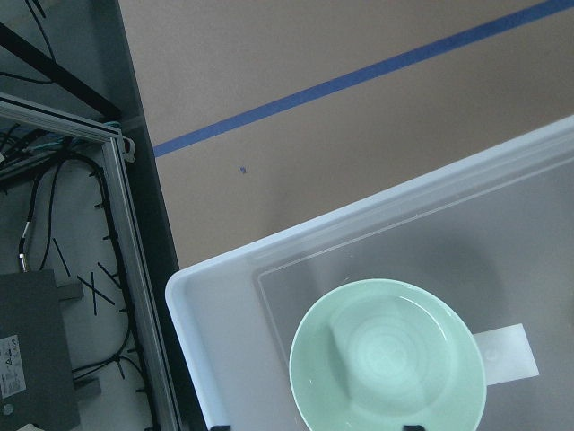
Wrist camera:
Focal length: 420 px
- Between the point at (100, 358) and the point at (47, 262), what's the distance (m)?
- about 0.36m
- Estimate depth: the point at (47, 262). (Unit: m)
- about 1.34m
- At what distance from the camera does the point at (126, 380) appear (m)?
- about 1.25m
- From this vantage point, how far off is the point at (225, 245) (m)?
- about 0.35m
